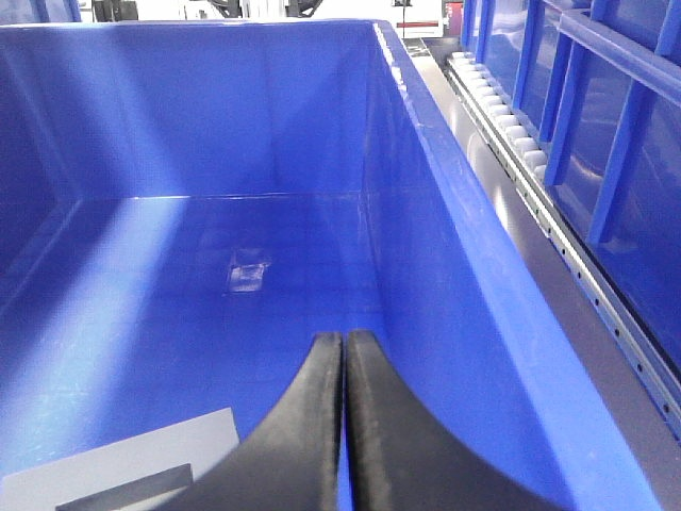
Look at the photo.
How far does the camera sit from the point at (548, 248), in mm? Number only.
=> 430
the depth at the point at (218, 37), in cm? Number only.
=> 45.3
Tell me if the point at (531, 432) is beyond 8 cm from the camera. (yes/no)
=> yes
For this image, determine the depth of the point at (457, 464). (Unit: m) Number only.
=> 0.068
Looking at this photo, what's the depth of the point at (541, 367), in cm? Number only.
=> 13.3
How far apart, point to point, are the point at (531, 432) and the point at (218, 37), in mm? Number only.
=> 420
